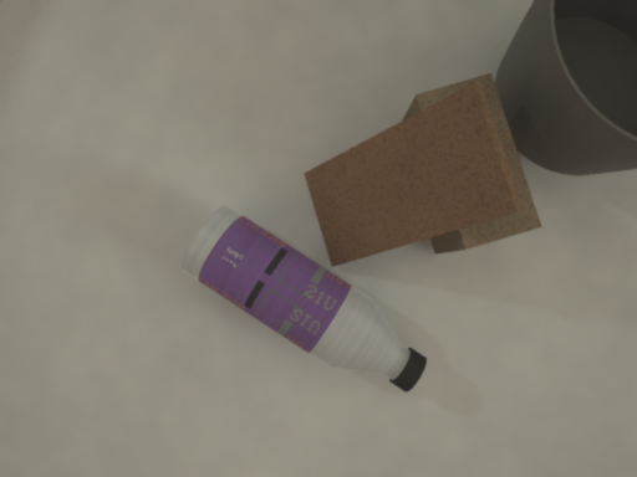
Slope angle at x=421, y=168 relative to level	46 degrees
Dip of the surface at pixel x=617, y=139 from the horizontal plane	87 degrees
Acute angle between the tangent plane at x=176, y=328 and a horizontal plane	0 degrees
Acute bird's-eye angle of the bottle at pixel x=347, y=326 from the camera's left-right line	33 degrees
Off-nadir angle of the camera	4 degrees
